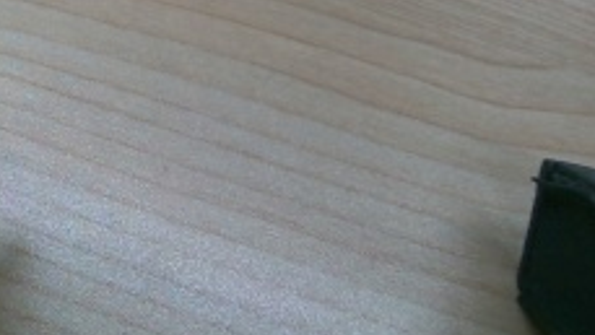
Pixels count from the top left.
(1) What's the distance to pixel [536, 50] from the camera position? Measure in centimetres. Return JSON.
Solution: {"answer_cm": 13}
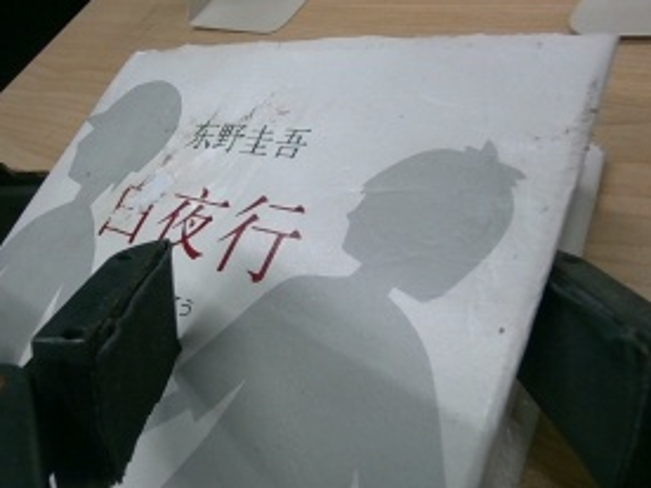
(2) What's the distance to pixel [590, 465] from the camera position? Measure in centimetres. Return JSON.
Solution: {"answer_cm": 7}
